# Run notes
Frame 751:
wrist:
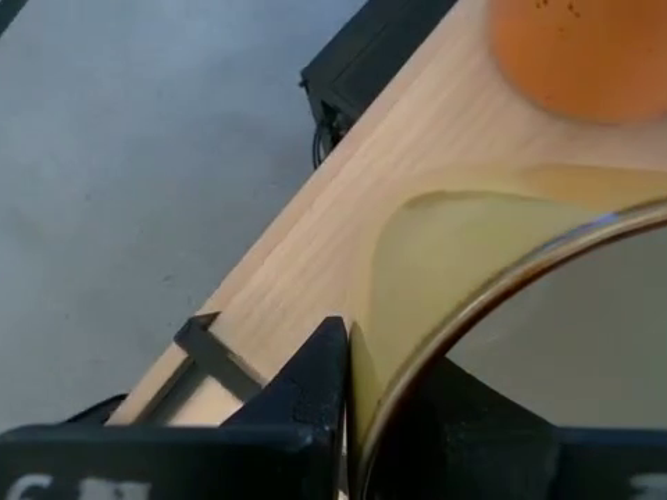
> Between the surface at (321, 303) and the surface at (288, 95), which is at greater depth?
The surface at (288, 95)
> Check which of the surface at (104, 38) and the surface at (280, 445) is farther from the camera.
The surface at (104, 38)
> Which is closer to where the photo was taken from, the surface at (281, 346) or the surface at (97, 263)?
The surface at (281, 346)
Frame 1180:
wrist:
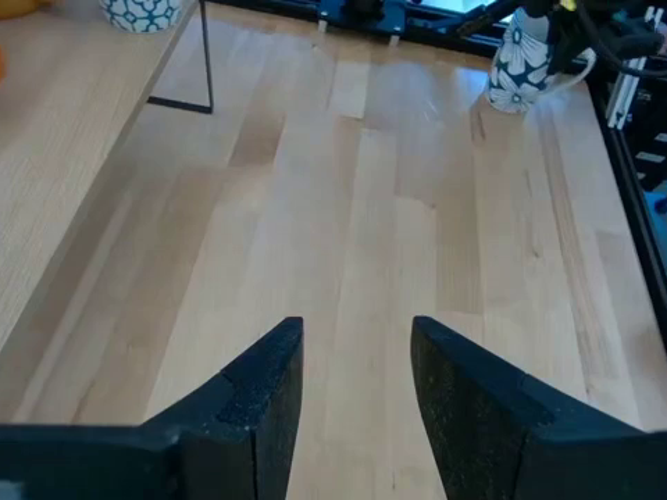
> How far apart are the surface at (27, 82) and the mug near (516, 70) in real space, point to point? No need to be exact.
53 centimetres
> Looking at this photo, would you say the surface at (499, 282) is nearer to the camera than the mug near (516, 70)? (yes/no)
Yes
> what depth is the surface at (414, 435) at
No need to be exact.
37 centimetres
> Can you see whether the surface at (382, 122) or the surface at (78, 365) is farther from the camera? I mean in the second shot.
The surface at (382, 122)
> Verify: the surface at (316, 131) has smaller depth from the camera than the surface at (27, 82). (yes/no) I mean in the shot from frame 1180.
No
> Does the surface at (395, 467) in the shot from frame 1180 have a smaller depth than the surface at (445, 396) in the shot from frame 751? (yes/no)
No
